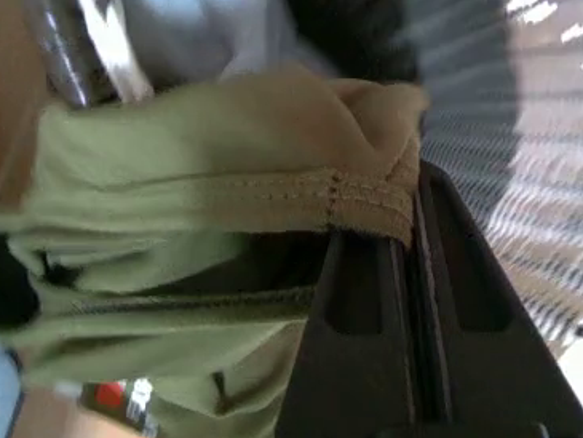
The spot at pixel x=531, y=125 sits 0.428m from the camera.
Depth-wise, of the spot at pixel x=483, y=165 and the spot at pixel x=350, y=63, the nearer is the spot at pixel x=483, y=165.
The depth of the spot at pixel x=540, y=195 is 0.408m.
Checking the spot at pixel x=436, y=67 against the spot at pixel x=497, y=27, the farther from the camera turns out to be the spot at pixel x=436, y=67.
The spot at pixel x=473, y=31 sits 0.482m from the camera.
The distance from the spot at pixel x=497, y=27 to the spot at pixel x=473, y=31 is 0.035m.
